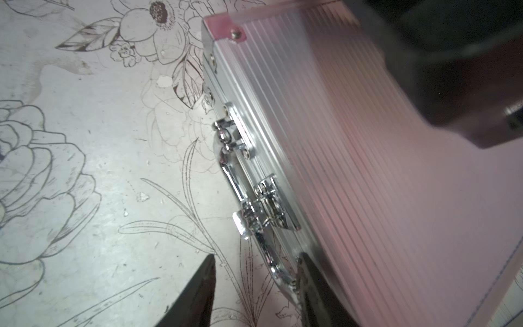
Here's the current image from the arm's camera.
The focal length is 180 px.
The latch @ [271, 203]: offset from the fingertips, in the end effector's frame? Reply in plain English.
The gripper should go 0.7 cm to the right, 2.1 cm up and 2.0 cm forward.
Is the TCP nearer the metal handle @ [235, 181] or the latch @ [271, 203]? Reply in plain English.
Closest is the latch.
